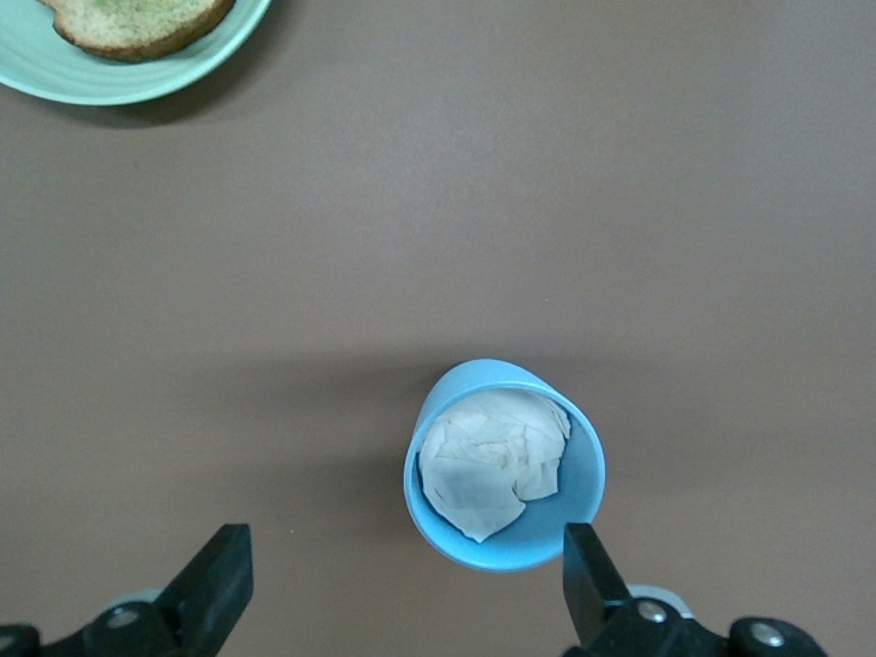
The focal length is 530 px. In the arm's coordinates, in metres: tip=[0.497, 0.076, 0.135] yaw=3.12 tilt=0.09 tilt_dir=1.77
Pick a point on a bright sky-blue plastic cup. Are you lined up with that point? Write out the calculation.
Bright sky-blue plastic cup: pixel (530, 541)
Where the gripper would land: (414, 470)
Error right in the image ≈ 0.048 m
Error up in the image ≈ -0.037 m
Image right, in the arm's axes = (cos(yaw), sin(yaw)) = (cos(3.12), sin(3.12)) = (-1.000, 0.022)
Image up, in the arm's axes = (-sin(yaw), cos(yaw)) = (-0.022, -1.000)
Move = error right × image right + error up × image up = 0.048 × (-1.000, 0.022) + (-0.037) × (-0.022, -1.000) = (-0.047, 0.038) m
Goal = tip + move = (0.497, 0.076) + (-0.047, 0.038) = (0.450, 0.114) m
Distance to move = √((-0.047)² + 0.038²) = 0.060 m
Lined up (within 0.02 m)? 0.060 ≥ 0.02, so no
